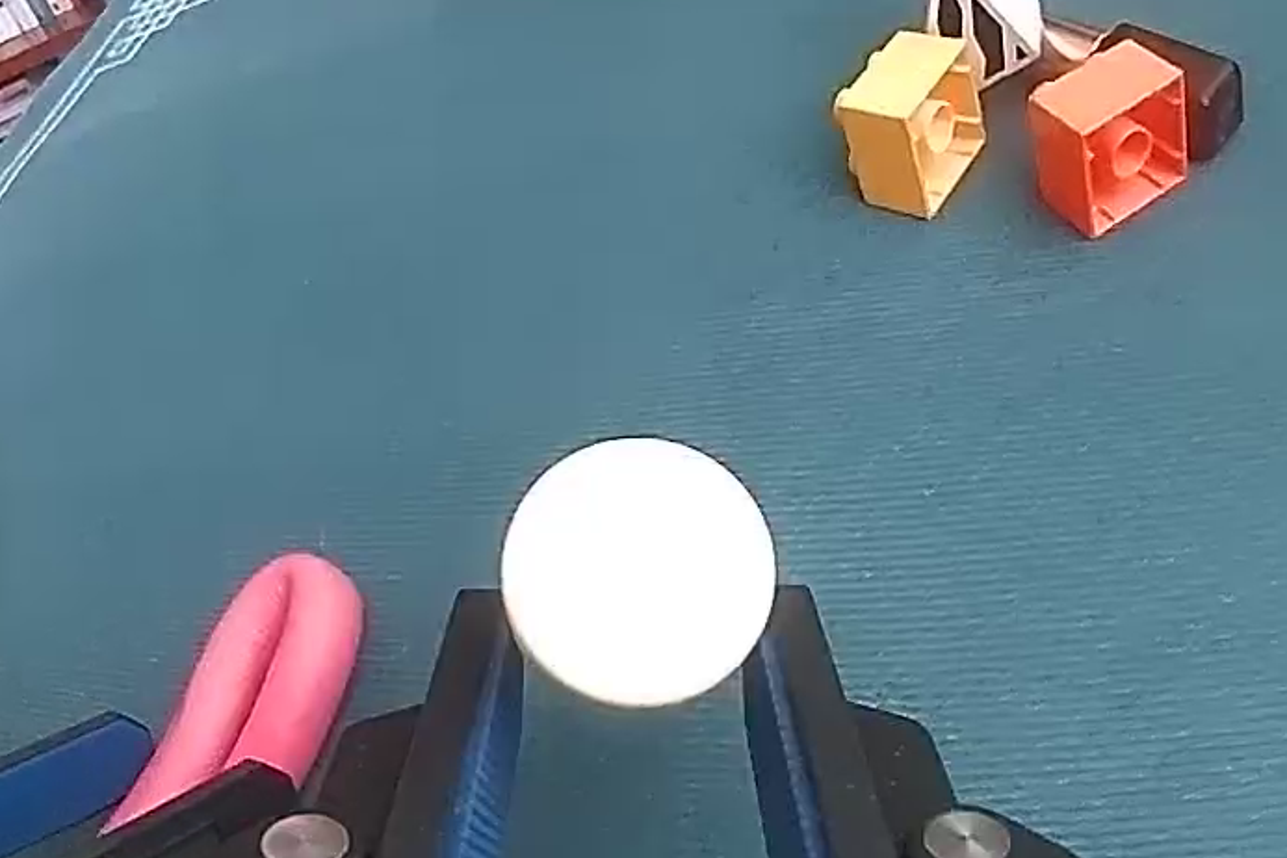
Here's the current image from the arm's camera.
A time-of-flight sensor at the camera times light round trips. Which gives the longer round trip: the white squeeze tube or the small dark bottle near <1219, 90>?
The small dark bottle
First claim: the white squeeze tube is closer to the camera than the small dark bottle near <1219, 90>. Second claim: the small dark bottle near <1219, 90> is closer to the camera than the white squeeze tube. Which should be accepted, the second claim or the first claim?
The first claim
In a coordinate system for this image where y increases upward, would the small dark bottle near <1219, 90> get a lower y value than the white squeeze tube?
No
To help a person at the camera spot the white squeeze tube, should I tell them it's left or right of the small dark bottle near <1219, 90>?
Left
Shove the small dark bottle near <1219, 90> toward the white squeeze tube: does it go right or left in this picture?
Left
